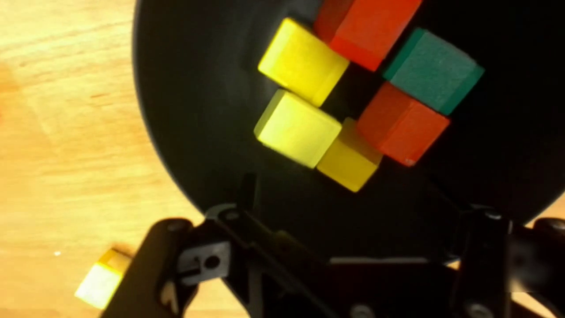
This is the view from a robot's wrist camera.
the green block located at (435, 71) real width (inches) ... 1.4
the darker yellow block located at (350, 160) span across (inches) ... 1.1
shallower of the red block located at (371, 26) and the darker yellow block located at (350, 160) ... red block
